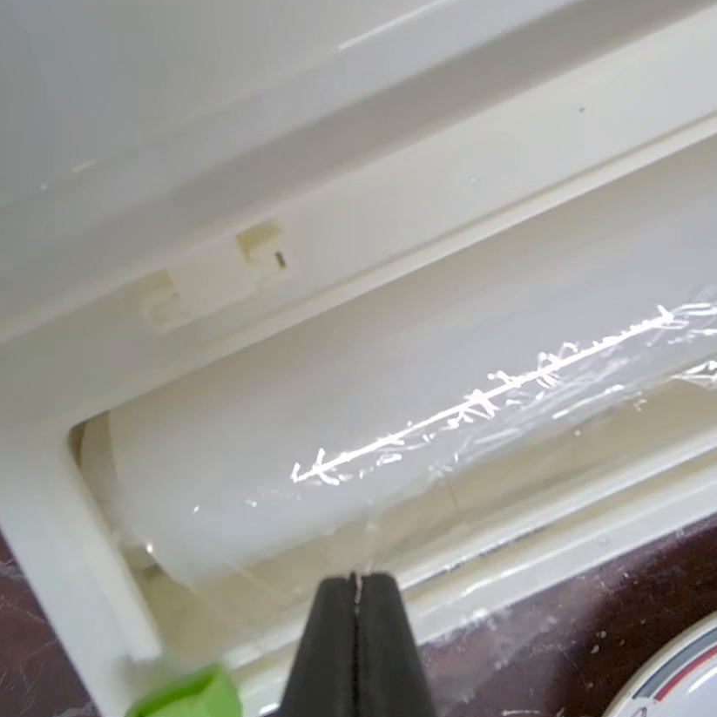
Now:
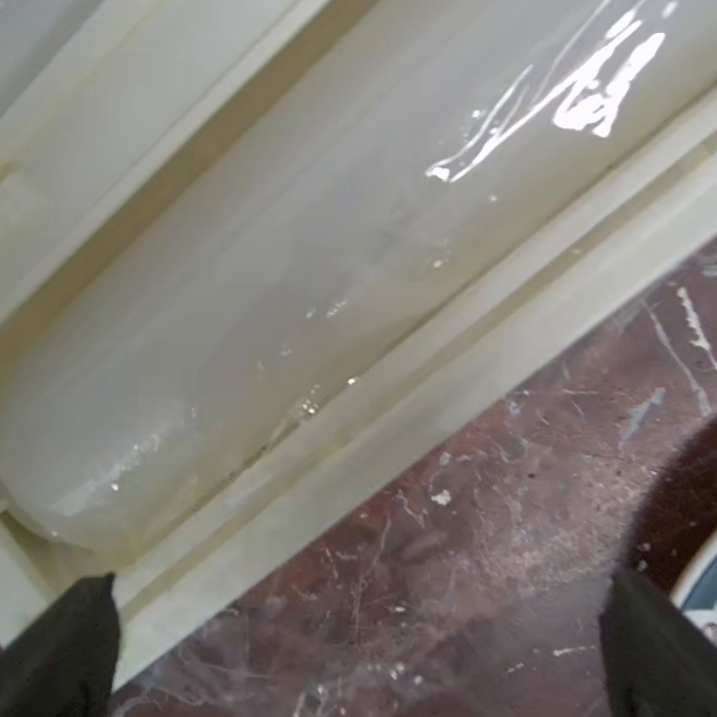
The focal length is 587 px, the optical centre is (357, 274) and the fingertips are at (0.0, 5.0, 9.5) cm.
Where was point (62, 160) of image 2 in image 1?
[317, 236]
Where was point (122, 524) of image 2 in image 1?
[238, 568]
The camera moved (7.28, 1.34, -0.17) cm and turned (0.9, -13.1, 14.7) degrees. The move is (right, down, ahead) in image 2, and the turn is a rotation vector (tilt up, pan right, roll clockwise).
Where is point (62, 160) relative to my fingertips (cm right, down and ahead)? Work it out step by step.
Match in image 1: (317, 236)
Lens distortion: small
Corrected for the turn = (317, 236) rotated by (-0.9, 13.1, -14.7) degrees = (443, 239)
Parallax in x = 443 − 62 = 381 px
Pixels from centre = 443 − 357 = 86 px
Depth = (focal length × move right − pixels from centre × move ahead) ÷ parallax = (587 × 7.28 − 86 × (-0.17)) ÷ 381 = (4273.36 − (-14.62)) ÷ 381 = 4287.98 ÷ 381 = 11.3 cm
Right of the camera ≈ -5.8 cm
Down from the camera ≈ -2.0 cm
From the fingertips = (right, down, depth) − fingertips = (-5.8, -2.0, 11.3) − (0.0, 5.0, 9.5) = (-5.8, -7.0, 1.8) cm
Would closing now pinch that exact spot? no
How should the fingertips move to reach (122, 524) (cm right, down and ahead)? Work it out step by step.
Match in image 1: (238, 568)
Lens distortion: small
Corrected for the turn = (238, 568) rotated by (-0.9, 13.1, -14.7) degrees = (451, 582)
Parallax in x = 451 − 122 = 329 px
Pixels from centre = 451 − 357 = 94 px
Depth = (focal length × move right − pixels from centre × move ahead) ÷ parallax = (587 × 7.28 − 94 × (-0.17)) ÷ 329 = (4273.36 − (-15.98)) ÷ 329 = 4289.34 ÷ 329 = 13.0 cm
Right of the camera ≈ -5.2 cm
Down from the camera ≈ 5.2 cm
From the fingertips = (right, down, depth) − fingertips = (-5.2, 5.2, 13.0) − (0.0, 5.0, 9.5) = (-5.2, 0.2, 3.5) cm
Would closing now pinch that exact spot? no
